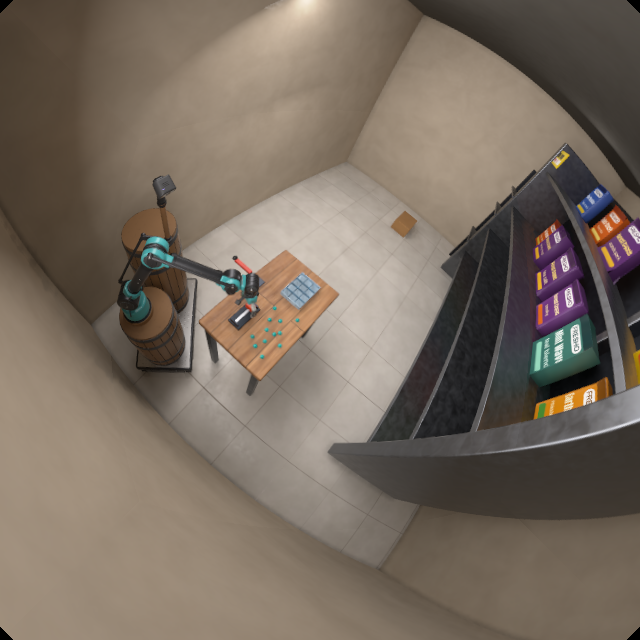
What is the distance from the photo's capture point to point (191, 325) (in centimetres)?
200.9

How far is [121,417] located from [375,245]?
10.587 ft

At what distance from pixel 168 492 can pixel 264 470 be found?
1.39 metres

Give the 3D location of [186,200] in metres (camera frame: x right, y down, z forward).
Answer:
(-1.161, -1.039, 1.965)

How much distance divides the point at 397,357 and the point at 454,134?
3.17 metres

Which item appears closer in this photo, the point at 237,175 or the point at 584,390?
the point at 584,390

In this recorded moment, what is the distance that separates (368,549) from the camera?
1746mm

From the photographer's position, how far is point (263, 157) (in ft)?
7.79

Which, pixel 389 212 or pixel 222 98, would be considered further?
pixel 389 212

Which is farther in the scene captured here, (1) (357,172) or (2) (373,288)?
(1) (357,172)

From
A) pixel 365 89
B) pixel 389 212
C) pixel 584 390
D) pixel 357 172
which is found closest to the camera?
pixel 584 390

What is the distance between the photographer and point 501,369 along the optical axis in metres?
1.09

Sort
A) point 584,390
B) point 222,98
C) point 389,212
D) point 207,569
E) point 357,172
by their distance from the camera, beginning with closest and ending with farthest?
point 207,569 < point 584,390 < point 222,98 < point 389,212 < point 357,172

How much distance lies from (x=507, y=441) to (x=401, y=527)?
2030mm

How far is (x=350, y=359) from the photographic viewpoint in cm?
251.5

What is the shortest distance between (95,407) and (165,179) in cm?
97.2

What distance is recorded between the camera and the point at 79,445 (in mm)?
384

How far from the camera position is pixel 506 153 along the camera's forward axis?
2491mm

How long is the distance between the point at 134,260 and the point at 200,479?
1.28 metres

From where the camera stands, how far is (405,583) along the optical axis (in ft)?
4.32

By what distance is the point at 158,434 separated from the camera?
1.20 metres

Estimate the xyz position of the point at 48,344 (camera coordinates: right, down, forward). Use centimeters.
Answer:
(-95.0, 8.6, 58.6)

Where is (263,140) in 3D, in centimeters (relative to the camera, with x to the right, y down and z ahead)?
(-54.8, -174.0, 214.9)
